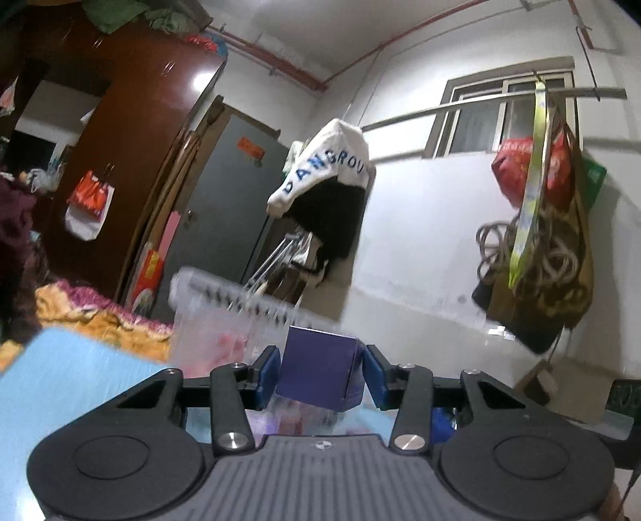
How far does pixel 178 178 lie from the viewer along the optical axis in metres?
2.37

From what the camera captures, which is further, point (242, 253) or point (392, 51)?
point (242, 253)

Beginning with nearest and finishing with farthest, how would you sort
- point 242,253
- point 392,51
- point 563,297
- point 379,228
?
point 563,297
point 379,228
point 392,51
point 242,253

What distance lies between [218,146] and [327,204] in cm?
163.1

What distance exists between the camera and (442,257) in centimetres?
104.1

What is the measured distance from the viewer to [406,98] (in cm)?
157.0

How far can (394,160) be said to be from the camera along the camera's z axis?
1466mm

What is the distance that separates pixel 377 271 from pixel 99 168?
2143 millimetres

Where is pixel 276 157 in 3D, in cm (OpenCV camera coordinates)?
(-43.4, -124.8, 272.5)

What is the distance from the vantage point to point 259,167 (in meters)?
2.66

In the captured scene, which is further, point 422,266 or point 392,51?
point 392,51

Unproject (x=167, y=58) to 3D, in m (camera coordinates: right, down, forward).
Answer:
(-1.268, -1.871, 1.687)

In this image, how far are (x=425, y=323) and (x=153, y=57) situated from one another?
2.73 m

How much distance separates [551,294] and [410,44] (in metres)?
2.33

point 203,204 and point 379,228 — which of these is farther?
point 203,204

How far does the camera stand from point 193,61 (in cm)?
181.0

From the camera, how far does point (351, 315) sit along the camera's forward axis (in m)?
1.36

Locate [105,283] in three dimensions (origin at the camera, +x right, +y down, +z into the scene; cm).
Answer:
(-166.5, -1.1, 187.9)

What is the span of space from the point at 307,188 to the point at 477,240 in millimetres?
782

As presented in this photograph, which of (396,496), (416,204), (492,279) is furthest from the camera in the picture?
(416,204)

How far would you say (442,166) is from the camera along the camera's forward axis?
1.17 m

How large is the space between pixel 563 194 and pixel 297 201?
1072 millimetres

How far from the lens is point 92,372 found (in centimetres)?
24.6
